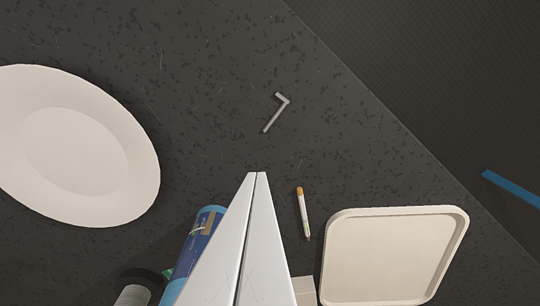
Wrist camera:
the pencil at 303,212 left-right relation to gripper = right
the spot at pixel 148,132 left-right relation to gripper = left
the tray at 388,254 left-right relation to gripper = right
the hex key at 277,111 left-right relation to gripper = right
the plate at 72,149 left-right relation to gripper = left
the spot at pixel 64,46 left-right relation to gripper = left
